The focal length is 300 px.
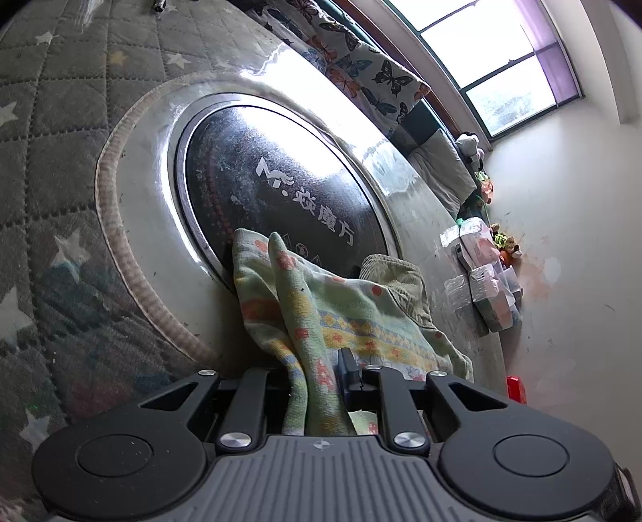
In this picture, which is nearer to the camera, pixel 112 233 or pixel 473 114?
pixel 112 233

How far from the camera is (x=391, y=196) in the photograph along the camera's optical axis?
39.5 centimetres

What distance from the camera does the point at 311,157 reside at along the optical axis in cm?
28.1

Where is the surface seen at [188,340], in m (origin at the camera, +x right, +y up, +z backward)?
(-0.063, -0.027, -0.128)

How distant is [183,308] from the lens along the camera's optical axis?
0.13m

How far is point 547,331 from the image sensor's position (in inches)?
58.46

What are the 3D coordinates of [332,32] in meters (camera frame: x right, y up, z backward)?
(0.054, 1.409, -1.236)

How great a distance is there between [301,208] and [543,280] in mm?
2082

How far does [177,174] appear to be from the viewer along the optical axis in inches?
6.21

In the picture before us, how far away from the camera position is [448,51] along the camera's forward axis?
6.180 feet

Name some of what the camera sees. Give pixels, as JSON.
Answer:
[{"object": "cloth", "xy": [317, 321]}]

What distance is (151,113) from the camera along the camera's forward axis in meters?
0.15

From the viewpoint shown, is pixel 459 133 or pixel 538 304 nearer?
pixel 538 304

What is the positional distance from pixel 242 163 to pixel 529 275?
2.17 metres

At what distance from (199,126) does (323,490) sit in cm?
22.5

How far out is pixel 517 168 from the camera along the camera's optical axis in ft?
7.12

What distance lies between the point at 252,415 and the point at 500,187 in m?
2.85

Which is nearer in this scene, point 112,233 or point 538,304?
point 112,233
